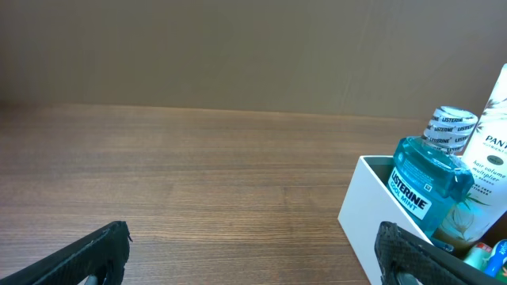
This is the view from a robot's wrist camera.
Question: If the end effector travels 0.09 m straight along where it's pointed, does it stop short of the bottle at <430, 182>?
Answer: Yes.

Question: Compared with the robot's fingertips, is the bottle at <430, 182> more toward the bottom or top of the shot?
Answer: Top.

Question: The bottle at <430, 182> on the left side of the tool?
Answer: No.

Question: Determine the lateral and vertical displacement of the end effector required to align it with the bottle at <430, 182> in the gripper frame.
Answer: Right: 0.162 m, down: 0.062 m.

